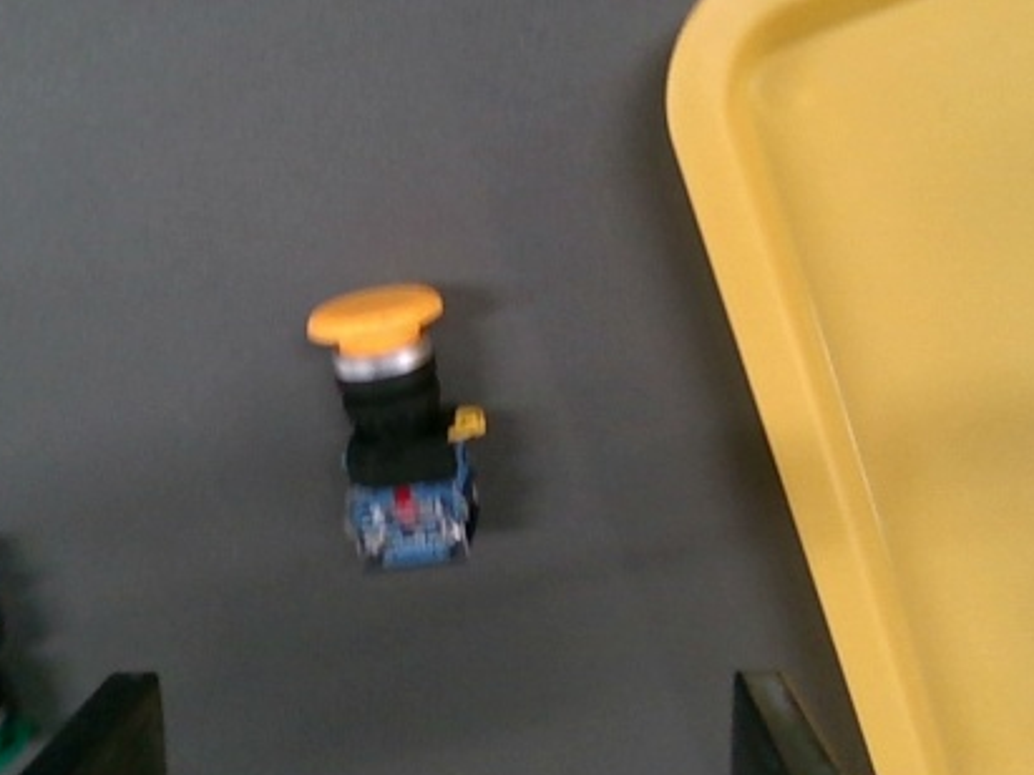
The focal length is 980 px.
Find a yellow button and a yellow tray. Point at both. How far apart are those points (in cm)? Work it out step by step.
Yellow button: pixel (381, 320), depth ~ 26.9 cm
Yellow tray: pixel (979, 114), depth ~ 26.4 cm
Gap in the image plane ~ 17.3 cm
Depth gap = 26.9 - 26.4 = 0.5 cm
Total distance = sqrt(gap in the image plane**2 + depth gap**2) = sqrt(17.3**2 + 0.5**2) = 17.3 cm
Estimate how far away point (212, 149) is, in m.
0.290
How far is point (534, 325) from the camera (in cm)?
29.4
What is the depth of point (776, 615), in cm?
31.1
